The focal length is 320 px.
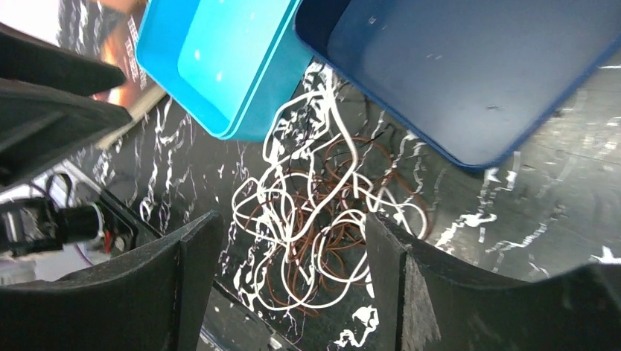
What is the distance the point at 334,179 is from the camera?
11.88 inches

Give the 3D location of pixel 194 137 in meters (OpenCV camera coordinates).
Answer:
(-0.146, -0.048, 0.405)

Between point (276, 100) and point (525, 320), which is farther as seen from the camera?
point (276, 100)

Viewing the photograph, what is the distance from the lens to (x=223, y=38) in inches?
14.58

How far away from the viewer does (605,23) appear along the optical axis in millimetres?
197

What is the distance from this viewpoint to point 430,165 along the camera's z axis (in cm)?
25.6

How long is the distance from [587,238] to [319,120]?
22.0cm

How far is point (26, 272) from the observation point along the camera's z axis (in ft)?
2.38

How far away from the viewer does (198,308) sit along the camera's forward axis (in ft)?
0.37

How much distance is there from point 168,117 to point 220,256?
0.20 meters

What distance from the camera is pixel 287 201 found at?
33.1 centimetres

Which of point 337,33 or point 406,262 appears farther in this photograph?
point 337,33

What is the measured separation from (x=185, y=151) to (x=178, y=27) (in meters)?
0.15

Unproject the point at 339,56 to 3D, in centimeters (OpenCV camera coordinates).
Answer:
(2.6, -10.7, 29.2)

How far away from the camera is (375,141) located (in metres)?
0.28

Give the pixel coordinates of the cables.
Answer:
(313, 229)

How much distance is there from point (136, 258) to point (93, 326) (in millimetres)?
32

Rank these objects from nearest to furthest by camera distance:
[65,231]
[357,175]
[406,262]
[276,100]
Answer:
[406,262]
[357,175]
[276,100]
[65,231]
